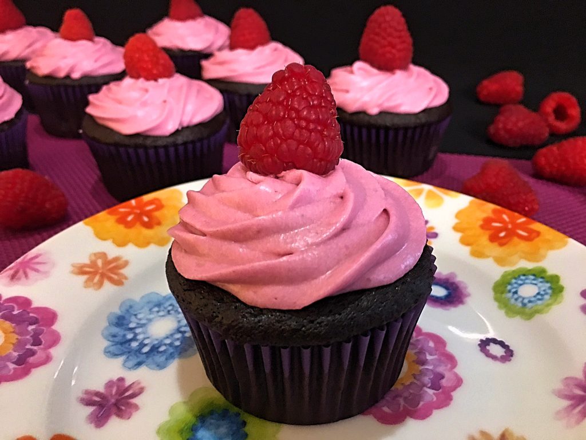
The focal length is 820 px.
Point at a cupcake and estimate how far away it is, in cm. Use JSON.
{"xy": [301, 266], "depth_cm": 20.6}
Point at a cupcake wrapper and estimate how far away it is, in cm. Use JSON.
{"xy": [308, 372], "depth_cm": 22.2}
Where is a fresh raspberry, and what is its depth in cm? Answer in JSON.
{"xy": [292, 125], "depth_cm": 21.6}
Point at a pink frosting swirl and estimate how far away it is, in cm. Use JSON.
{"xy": [297, 235], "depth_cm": 21.1}
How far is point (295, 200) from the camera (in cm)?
21.3
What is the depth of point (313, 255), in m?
0.207
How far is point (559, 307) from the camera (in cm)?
24.8
